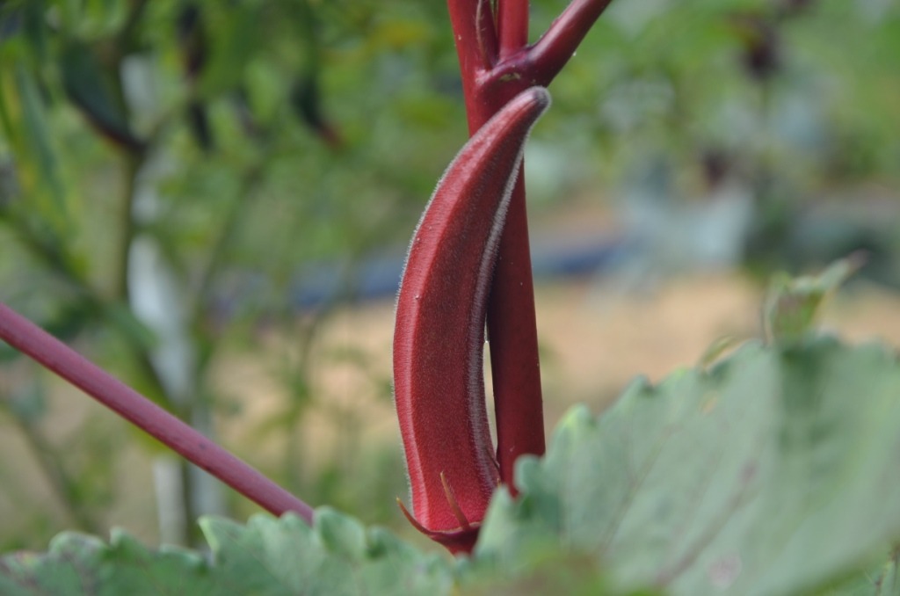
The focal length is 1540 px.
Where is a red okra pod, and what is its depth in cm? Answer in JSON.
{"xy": [454, 329], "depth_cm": 40.4}
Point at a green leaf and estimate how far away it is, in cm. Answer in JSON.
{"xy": [802, 299], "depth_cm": 44.9}
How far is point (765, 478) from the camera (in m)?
0.317
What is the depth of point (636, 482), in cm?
33.4
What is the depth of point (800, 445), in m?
0.316
